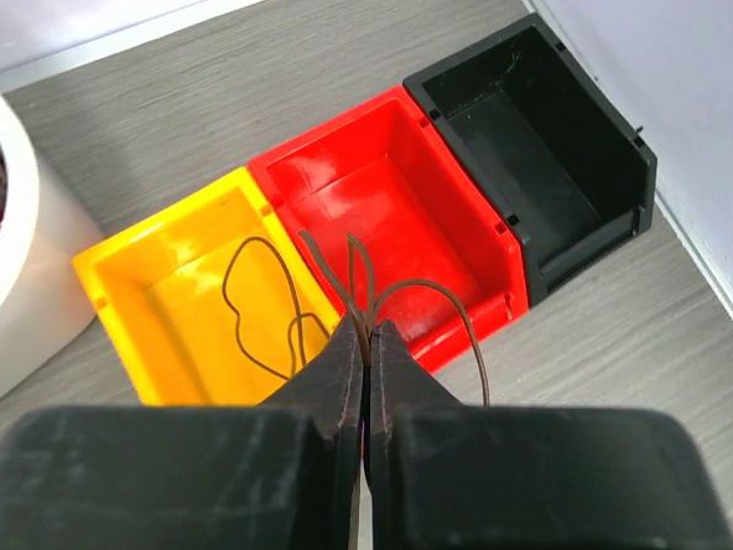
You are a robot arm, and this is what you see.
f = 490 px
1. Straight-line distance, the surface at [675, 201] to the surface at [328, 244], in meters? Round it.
0.30
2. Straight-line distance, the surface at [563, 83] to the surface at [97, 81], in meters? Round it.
0.38
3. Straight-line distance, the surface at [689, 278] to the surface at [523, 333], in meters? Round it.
0.15
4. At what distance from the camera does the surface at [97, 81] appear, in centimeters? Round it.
41
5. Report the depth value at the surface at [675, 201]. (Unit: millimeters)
410
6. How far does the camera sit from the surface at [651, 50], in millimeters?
399
